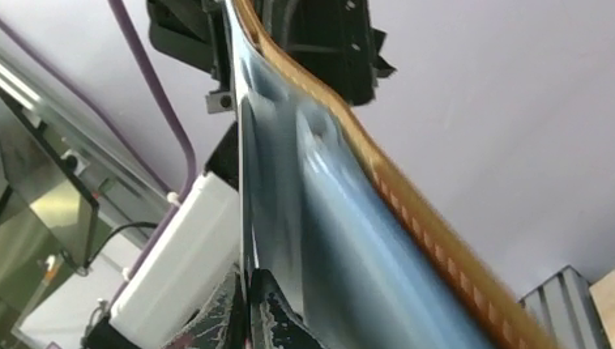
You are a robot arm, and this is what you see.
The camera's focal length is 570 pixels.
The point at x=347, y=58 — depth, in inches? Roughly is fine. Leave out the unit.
10
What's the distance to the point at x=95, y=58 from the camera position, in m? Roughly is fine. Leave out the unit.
0.74
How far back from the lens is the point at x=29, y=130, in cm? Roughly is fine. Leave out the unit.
63
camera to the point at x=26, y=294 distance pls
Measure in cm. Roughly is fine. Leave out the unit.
409
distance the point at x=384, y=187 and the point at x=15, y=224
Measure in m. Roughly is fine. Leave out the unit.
4.53
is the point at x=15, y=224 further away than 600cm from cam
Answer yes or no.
No
